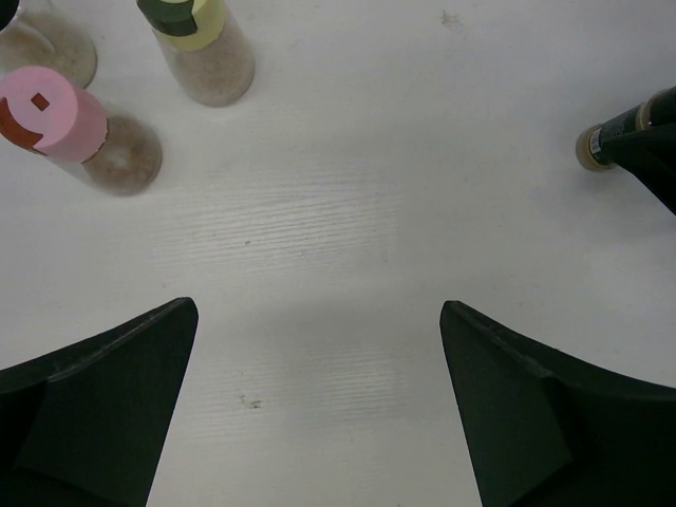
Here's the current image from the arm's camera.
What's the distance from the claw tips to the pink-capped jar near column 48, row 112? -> 19.3 centimeters.
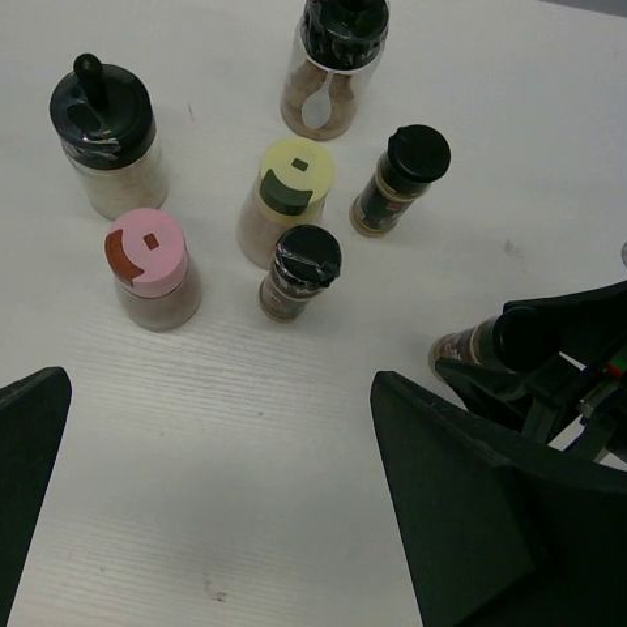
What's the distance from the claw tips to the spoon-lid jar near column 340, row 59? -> 28.5 centimeters.
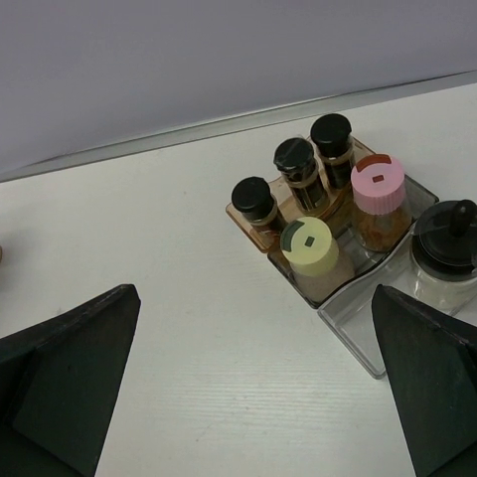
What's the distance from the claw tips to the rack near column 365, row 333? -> 28.7 centimeters.
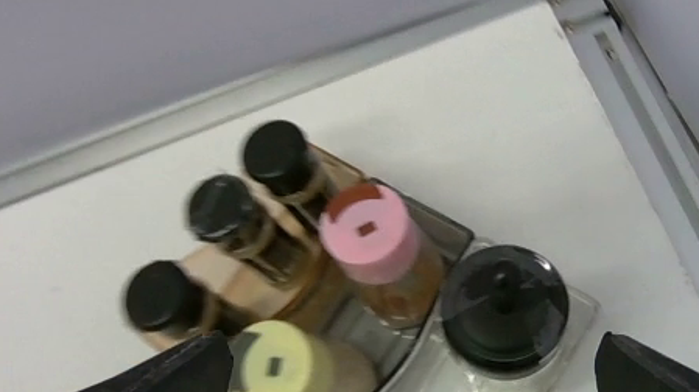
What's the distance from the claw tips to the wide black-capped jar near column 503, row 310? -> 13.9 centimeters.
